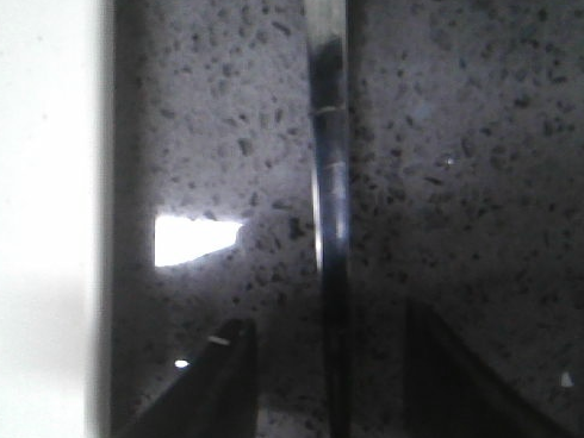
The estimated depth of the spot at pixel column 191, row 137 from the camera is 122 mm.
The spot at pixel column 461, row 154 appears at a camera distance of 117 mm.
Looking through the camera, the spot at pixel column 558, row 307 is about 121 mm away.
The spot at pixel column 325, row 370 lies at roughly 128 mm from the camera.
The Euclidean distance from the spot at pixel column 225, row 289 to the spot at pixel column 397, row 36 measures 63 mm.
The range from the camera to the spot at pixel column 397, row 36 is 114 mm.
